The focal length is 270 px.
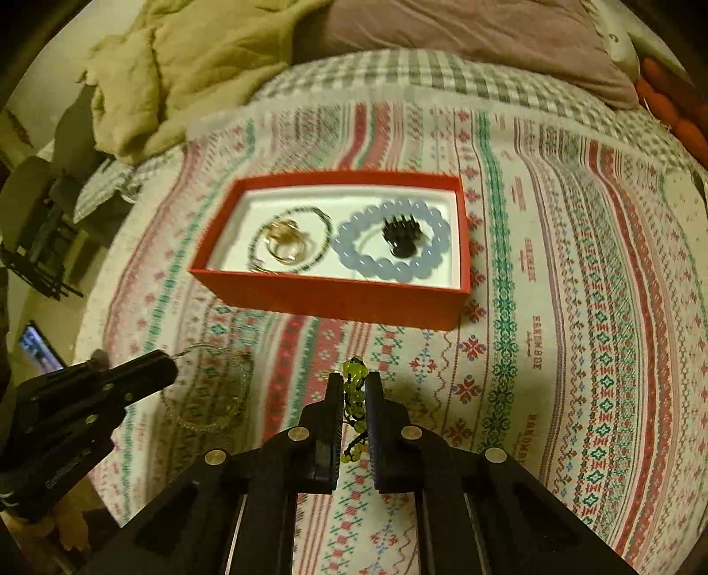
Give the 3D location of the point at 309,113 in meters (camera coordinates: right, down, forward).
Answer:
(-0.059, -0.256, 0.282)

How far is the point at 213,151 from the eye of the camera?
33.3 cm

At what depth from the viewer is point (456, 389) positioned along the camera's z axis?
160 mm

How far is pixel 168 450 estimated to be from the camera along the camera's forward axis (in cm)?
16.6

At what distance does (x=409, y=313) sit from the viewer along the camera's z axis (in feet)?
0.533

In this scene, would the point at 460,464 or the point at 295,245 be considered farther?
the point at 295,245

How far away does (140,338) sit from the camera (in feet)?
0.720

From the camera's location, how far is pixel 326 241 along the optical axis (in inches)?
7.00

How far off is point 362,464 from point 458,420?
6.7cm

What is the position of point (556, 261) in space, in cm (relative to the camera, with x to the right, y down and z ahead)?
(16.5, -4.1, 17.7)

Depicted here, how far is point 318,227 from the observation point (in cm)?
18.5

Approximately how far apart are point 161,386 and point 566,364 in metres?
0.260

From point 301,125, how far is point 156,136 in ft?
1.212

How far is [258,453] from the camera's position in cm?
7.2

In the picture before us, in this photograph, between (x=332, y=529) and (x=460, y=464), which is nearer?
(x=460, y=464)

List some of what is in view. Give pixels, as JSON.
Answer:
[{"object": "clear beaded bracelet", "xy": [208, 389]}]

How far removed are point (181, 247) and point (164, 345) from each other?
11.0cm

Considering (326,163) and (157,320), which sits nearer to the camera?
(157,320)
